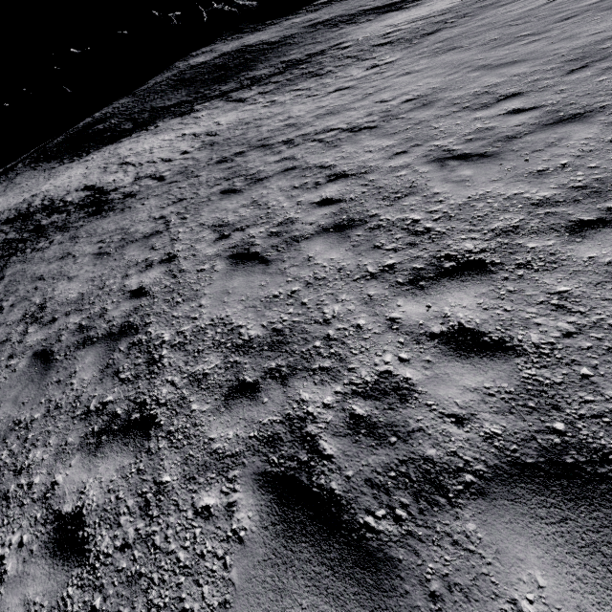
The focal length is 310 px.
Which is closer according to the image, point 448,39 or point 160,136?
point 448,39

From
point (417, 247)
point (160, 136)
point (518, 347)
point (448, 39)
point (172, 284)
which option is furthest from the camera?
point (160, 136)

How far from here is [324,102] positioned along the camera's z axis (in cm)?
1348

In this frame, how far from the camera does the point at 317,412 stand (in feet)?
9.29

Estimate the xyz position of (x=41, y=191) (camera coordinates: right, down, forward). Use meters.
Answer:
(-17.82, -7.70, 20.62)

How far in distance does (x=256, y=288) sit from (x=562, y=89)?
711 centimetres

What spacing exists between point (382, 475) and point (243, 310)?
282 centimetres

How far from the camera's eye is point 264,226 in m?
6.18

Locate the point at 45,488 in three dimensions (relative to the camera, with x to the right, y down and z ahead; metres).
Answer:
(-2.87, 2.01, 3.37)

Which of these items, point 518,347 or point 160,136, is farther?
point 160,136

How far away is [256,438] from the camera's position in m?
2.87

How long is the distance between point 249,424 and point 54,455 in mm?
2641

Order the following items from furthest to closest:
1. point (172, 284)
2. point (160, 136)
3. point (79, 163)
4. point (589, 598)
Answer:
point (79, 163) → point (160, 136) → point (172, 284) → point (589, 598)

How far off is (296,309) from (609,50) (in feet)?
29.7

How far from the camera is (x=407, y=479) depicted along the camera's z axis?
2207 mm

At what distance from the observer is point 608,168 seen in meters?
3.82

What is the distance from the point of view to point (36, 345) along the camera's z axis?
19.7 feet

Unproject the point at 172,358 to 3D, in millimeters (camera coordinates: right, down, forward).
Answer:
(-1820, 711, 4176)

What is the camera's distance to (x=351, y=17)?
33625mm

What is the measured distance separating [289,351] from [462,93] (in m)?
8.57

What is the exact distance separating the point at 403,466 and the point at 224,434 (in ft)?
5.60

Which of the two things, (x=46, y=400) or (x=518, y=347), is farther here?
(x=46, y=400)

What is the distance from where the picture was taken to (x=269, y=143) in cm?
1134
